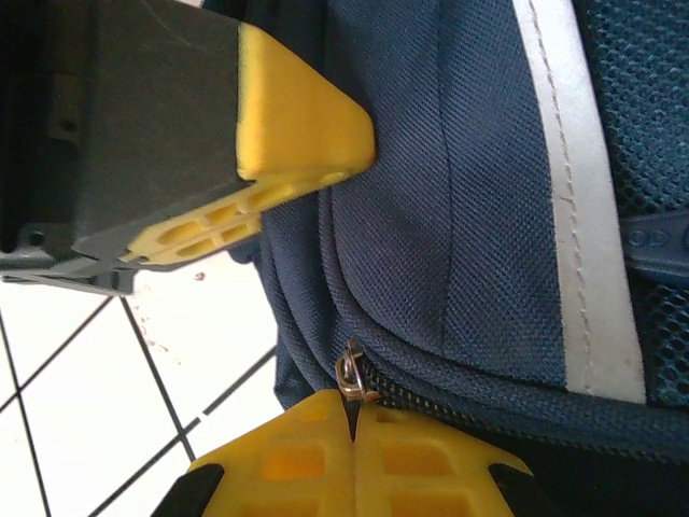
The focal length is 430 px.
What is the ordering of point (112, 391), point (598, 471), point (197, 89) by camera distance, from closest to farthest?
1. point (598, 471)
2. point (197, 89)
3. point (112, 391)

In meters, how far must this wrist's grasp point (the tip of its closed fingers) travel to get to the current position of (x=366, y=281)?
0.030

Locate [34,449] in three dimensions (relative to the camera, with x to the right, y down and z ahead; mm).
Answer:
(-185, 112, 253)

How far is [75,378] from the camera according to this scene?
253mm

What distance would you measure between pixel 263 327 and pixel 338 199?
0.380ft

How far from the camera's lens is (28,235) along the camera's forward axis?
3.25 inches

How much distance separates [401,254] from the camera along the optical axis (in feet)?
0.302

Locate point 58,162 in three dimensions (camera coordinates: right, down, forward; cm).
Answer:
(-5.7, -2.0, 8.4)

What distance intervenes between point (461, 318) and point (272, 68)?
66mm

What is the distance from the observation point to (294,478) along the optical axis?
2.39 inches

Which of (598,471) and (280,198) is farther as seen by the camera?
(280,198)

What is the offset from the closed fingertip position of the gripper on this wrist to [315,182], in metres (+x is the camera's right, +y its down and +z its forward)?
(-0.009, -0.054, 0.011)

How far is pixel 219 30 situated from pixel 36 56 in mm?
36

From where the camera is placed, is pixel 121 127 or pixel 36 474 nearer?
pixel 121 127

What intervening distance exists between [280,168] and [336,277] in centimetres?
2.8

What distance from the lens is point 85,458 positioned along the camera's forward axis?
23.4 centimetres

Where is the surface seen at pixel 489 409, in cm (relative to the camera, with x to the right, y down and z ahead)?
(2.5, 2.5, 7.3)

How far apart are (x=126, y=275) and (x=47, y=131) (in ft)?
0.217

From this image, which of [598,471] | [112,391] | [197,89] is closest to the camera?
[598,471]

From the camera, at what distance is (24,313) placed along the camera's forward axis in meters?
0.289

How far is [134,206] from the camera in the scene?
8.3 centimetres

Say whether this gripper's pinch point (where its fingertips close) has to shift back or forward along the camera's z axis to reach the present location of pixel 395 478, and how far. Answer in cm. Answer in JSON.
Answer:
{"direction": "back", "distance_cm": 3.4}

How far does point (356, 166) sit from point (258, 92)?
2.9 cm

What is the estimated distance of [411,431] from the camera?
7.2 centimetres

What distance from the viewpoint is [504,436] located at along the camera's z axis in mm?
72

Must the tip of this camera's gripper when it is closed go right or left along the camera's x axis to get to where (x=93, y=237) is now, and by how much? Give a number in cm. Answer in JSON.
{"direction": "left", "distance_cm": 5.1}

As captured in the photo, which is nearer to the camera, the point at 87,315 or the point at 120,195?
the point at 120,195
